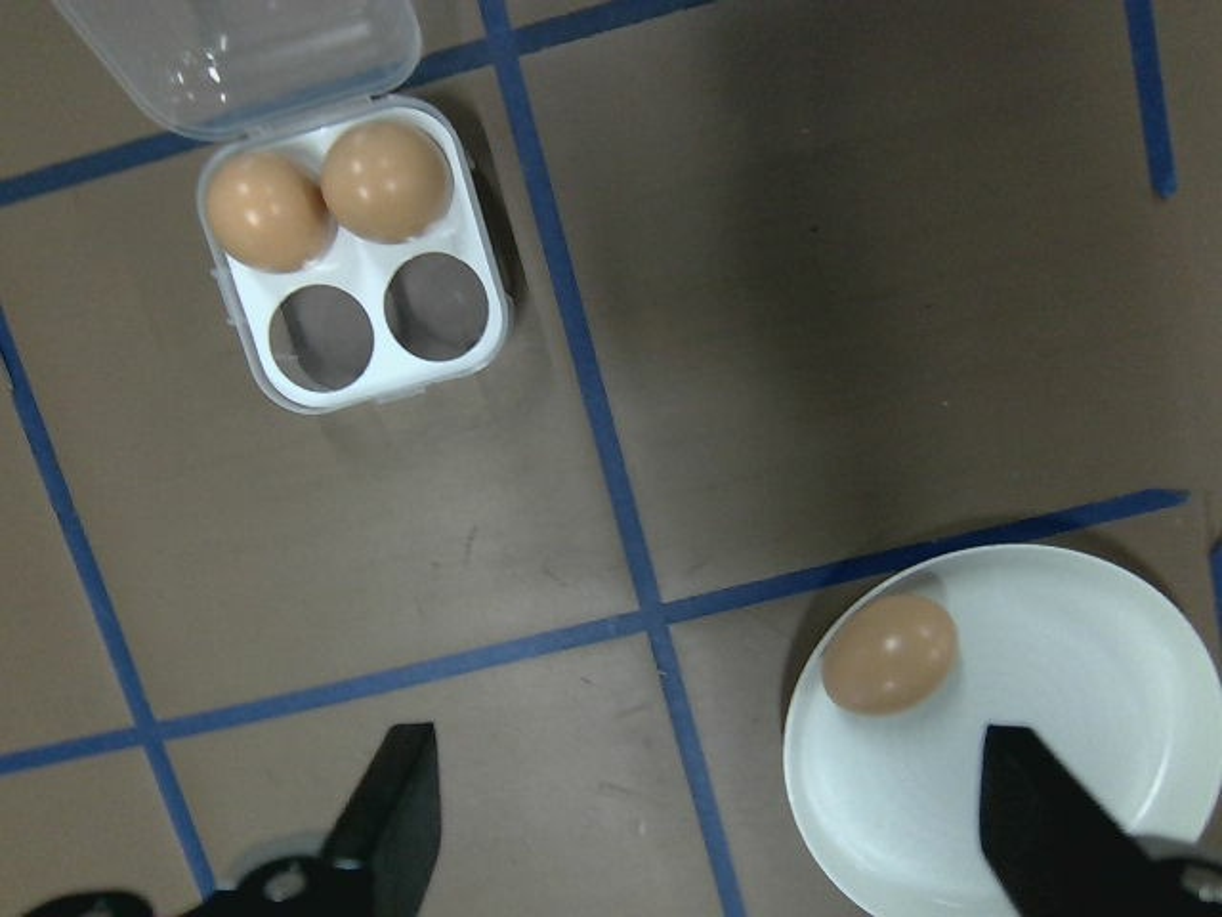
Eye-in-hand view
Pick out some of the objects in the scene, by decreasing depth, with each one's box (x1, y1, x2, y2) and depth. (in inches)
- white plate: [785, 544, 1222, 917], 14.6 in
- brown egg: [821, 594, 957, 714], 13.5 in
- white egg carton: [197, 97, 510, 413], 12.9 in
- brown egg: [206, 151, 334, 273], 11.7 in
- brown egg: [321, 120, 451, 243], 11.7 in

